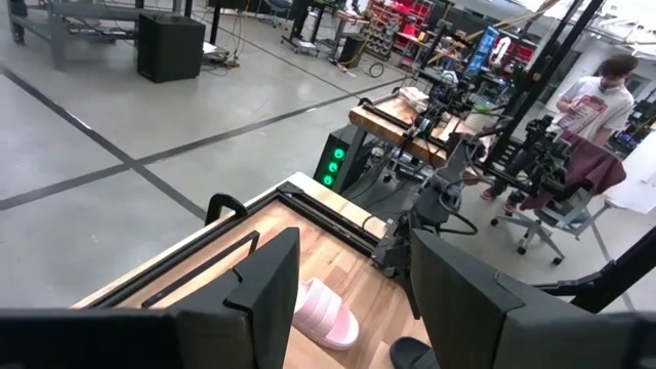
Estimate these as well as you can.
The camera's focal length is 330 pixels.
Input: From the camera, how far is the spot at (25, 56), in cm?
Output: It's 288.3 cm away.
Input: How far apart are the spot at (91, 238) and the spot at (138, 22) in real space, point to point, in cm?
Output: I get 247.9 cm.
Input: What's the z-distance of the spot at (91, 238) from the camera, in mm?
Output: Maybe 1650 mm.
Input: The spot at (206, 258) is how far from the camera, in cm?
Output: 68.8 cm, roughly.
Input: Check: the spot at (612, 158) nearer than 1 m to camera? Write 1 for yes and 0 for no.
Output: 0
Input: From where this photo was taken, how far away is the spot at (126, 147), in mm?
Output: Depth: 2343 mm.
